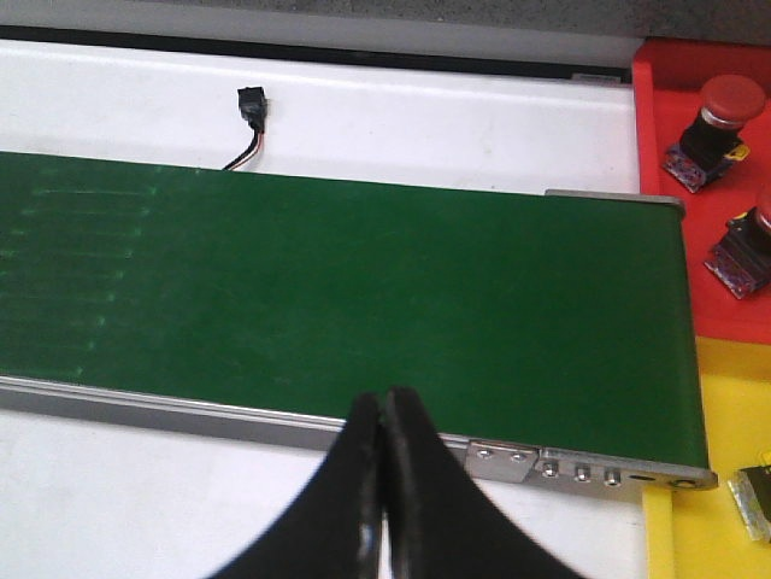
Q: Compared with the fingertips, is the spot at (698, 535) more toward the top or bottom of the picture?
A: bottom
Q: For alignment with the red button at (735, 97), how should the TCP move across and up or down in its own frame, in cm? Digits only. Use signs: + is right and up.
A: 21.1, 4.5
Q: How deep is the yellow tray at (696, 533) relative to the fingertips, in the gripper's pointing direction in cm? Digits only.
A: 15.4
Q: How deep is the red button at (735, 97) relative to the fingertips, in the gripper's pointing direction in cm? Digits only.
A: 28.5
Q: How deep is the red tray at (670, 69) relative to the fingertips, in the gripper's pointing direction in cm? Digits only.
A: 38.6
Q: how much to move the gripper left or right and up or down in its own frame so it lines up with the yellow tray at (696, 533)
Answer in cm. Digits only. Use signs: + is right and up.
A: 16.4, -16.9
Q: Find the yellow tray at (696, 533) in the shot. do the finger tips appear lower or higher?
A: higher
